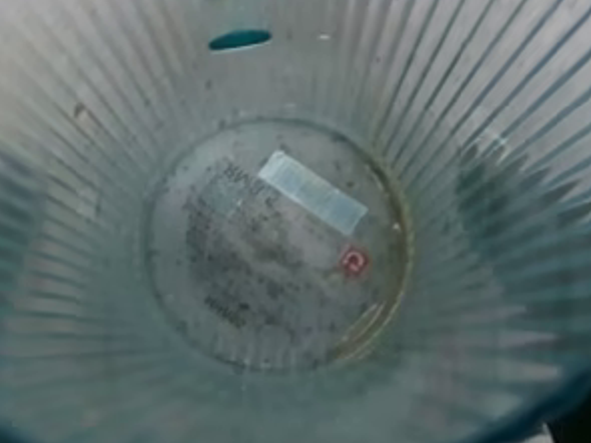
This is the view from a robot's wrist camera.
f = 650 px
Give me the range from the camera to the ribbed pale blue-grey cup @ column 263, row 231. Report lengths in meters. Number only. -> 0.153
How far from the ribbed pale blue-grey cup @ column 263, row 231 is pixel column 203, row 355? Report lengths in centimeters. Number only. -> 3.2
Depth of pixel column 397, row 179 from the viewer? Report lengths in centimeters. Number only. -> 15.2
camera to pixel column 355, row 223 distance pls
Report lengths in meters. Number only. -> 0.153
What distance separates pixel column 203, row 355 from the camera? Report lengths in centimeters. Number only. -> 14.4
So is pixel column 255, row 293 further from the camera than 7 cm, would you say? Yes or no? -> Yes
